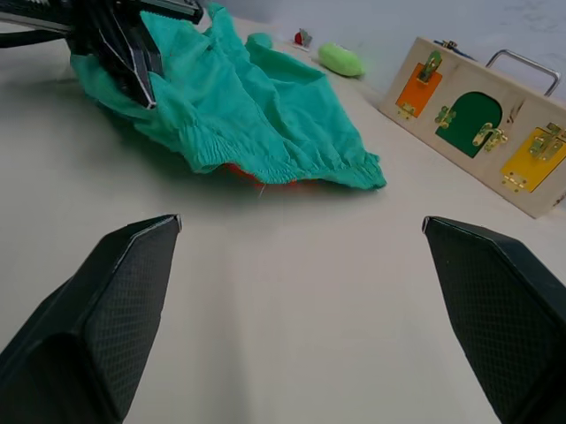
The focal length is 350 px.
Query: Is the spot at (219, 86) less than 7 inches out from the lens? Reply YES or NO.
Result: NO.
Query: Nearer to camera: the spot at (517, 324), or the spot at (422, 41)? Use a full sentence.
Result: Of the spot at (517, 324) and the spot at (422, 41), nearest the camera position is the spot at (517, 324).
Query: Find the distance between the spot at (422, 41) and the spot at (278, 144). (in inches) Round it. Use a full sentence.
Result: A straight line from the spot at (422, 41) to the spot at (278, 144) would be 16 inches long.
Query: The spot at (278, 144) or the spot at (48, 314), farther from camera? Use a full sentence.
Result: Depth comparison of the spot at (278, 144) and the spot at (48, 314): the farther is the spot at (278, 144).
